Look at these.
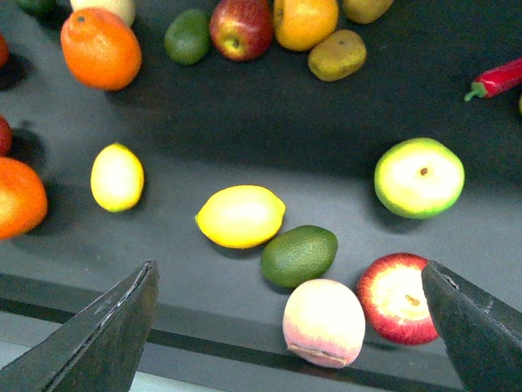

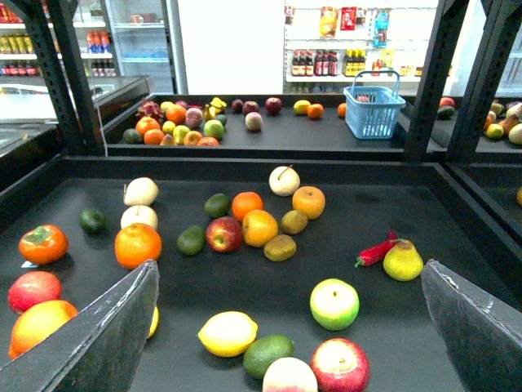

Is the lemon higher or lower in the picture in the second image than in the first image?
Lower
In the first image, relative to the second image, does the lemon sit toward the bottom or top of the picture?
Top
